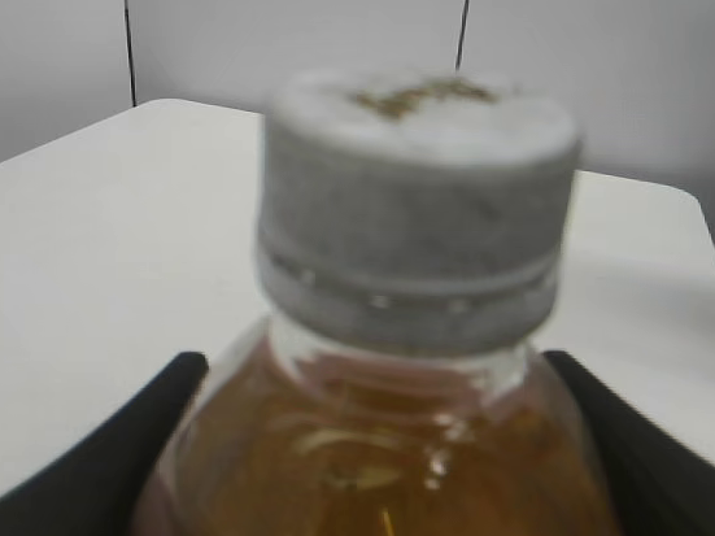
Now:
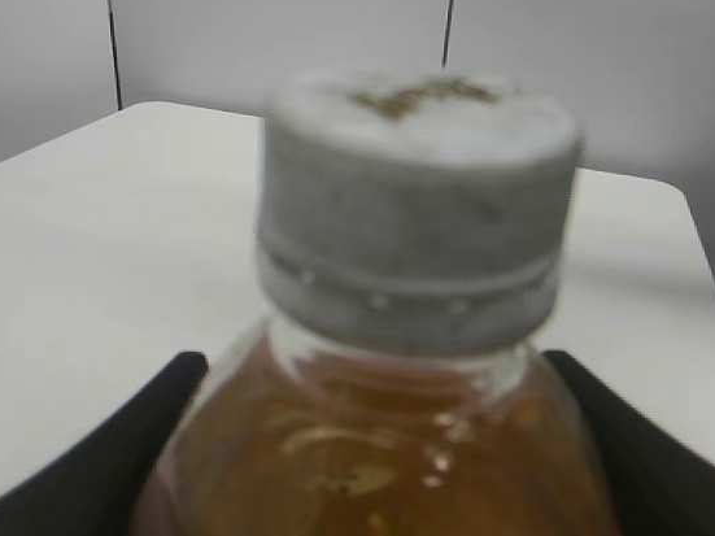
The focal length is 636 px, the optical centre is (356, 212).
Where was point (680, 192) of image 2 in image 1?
[695, 199]
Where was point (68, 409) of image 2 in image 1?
[73, 404]
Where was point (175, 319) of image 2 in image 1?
[182, 317]
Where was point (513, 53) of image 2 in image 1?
[527, 56]
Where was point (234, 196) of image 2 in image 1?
[244, 194]
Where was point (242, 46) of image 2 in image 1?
[255, 44]
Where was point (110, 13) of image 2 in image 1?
[126, 10]
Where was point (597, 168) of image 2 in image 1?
[610, 173]
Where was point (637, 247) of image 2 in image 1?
[650, 254]
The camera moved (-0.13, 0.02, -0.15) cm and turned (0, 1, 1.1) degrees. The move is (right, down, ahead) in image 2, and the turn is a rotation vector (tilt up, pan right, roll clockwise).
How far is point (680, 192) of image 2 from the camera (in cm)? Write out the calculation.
In image 1: (695, 199)
Lens distortion: small
Without the rotation = (695, 199) rotated by (0, -1, -1.1) degrees = (681, 193)
Disparity in x = 681 - 680 = 1 px, too small to triangulate
Estimated depth ≈ 47.8 cm
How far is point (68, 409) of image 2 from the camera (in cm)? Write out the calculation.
In image 1: (73, 404)
Lens distortion: small
Without the rotation = (73, 404) rotated by (0, -1, -1.1) degrees = (63, 411)
Disparity in x = 63 - 68 = -5 px, too small to triangulate
Estimated depth ≈ 25.7 cm
